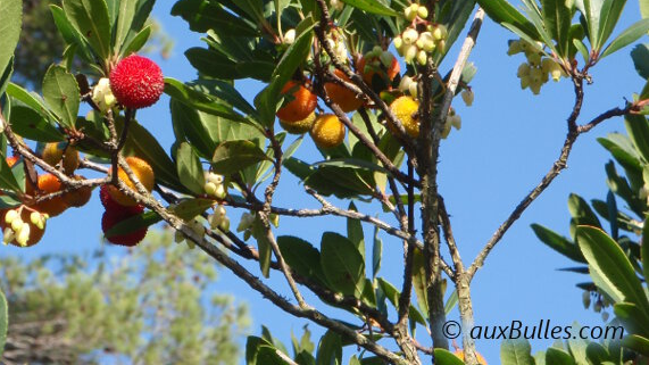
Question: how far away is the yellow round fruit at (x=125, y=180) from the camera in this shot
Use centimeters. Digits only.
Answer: 57.5

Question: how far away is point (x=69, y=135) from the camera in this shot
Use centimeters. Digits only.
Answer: 57.3

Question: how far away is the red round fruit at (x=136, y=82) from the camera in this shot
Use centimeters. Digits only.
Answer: 54.5

